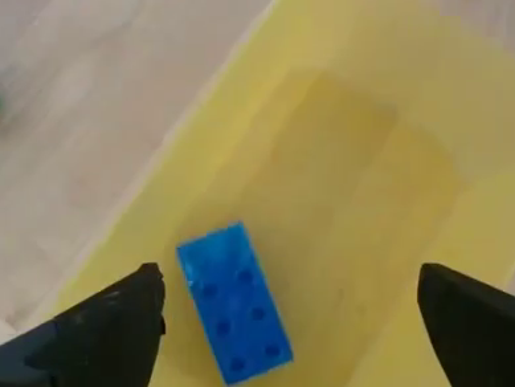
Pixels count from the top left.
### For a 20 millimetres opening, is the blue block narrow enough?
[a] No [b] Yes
[a] No

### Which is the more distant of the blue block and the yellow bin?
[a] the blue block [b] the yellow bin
[b] the yellow bin

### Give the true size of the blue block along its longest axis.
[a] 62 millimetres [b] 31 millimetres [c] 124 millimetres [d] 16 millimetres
[a] 62 millimetres

